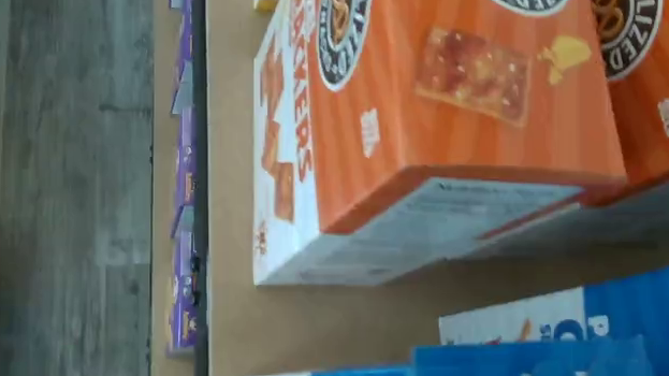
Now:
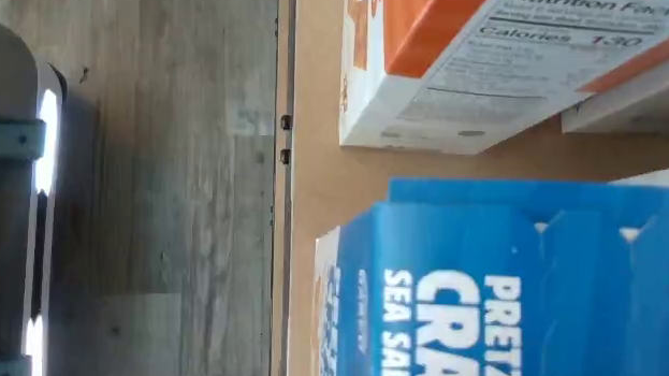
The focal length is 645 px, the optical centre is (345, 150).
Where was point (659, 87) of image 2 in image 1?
[525, 226]
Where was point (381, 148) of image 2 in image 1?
[294, 285]
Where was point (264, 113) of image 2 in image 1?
[139, 240]
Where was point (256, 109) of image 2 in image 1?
[129, 236]
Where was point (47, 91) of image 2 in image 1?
out of view
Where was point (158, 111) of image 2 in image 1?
[20, 245]
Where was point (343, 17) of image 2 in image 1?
[253, 166]
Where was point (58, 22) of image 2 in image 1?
out of view
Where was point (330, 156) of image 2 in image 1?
[245, 296]
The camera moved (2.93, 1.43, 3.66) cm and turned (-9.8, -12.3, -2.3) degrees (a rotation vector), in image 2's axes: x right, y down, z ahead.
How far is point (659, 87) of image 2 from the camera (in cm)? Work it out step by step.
Match in image 1: (525, 226)
Lens distortion: small
Corrected for the turn = (525, 226) rotated by (9.8, 12.3, 2.3) degrees = (683, 127)
Disparity in y = 127 - 87 = 40 px
Pixels from centre = 127 - 150 = -23 px
Depth = (focal length · move down - pixels from centre · move ahead) / disparity = (645 · 1.43 - (-23) · 3.66) / 40 = (922.35 - (-84.18)) / 40 = 1006.53 / 40 = 25.2 cm
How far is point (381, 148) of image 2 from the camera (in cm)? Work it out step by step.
Match in image 1: (294, 285)
Lens distortion: small
Corrected for the turn = (294, 285) rotated by (9.8, 12.3, 2.3) degrees = (430, 173)
Disparity in x = 430 - 381 = 49 px
Pixels from centre = 430 - 345 = 85 px
Depth = (focal length · move right - pixels from centre · move ahead) / disparity = (645 · 2.93 - 85 · 3.66) / 49 = (1889.85 - 311.1) / 49 = 1578.75 / 49 = 32.2 cm
